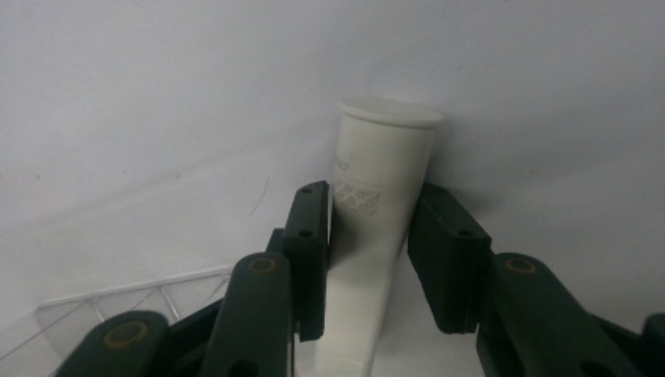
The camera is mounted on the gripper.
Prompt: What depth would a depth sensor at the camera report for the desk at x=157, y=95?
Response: 113 mm

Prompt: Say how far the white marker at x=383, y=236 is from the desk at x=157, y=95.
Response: 89 mm

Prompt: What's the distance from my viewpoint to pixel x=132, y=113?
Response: 117 mm

